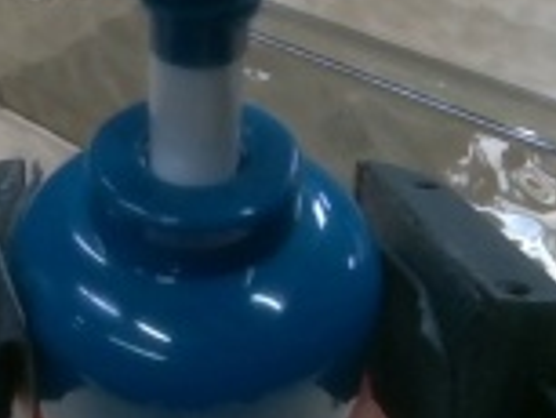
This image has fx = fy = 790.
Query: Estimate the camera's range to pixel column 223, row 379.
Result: 0.071 m
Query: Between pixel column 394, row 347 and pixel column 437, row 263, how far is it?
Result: 0.012 m
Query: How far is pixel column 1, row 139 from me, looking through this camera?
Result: 0.293 m
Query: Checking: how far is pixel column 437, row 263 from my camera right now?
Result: 0.081 m
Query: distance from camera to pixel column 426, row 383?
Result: 0.081 m
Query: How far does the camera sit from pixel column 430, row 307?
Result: 0.081 m
